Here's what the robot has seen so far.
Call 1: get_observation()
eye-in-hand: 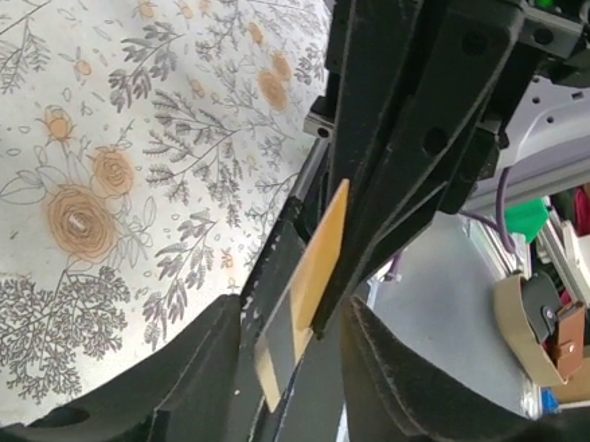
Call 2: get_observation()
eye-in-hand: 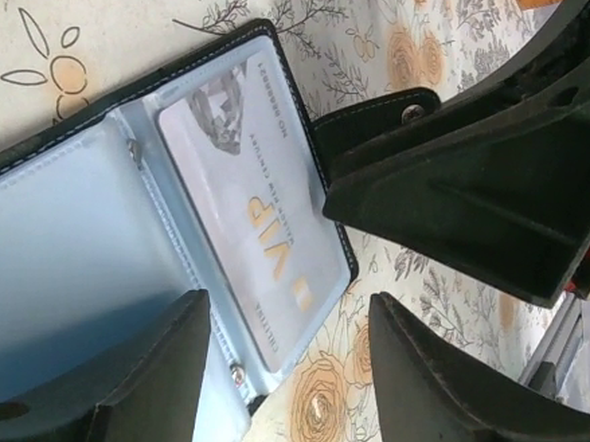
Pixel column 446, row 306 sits 326 mm from the camera.
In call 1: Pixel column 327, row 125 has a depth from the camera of 254 mm.
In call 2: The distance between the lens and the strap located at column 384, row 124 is 215 mm.
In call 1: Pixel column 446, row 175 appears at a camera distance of 224 mm.
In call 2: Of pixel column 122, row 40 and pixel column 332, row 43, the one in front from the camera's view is pixel column 122, row 40.
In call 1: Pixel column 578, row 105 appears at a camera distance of 430 mm.
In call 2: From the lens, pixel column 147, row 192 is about 142 mm away.
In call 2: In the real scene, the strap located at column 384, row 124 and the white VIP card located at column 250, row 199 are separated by 71 mm, point to point.
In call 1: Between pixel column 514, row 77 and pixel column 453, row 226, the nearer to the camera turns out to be pixel column 514, row 77.
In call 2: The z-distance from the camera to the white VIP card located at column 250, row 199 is 170 mm.
